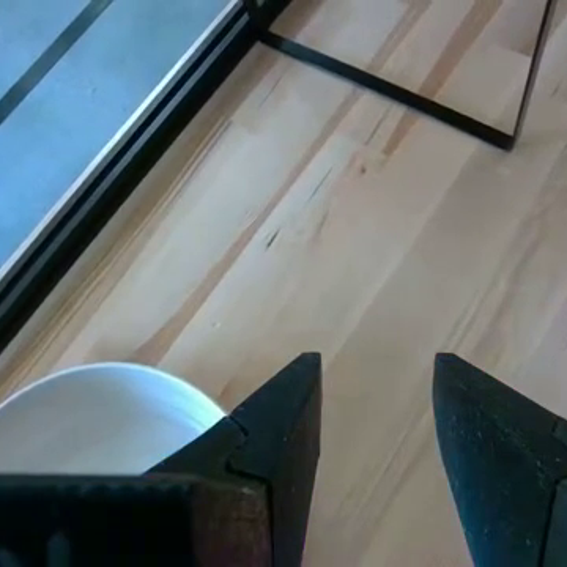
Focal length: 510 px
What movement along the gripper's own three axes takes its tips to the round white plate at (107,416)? That's 0.147 metres left, 0.120 metres down and 0.161 metres forward.
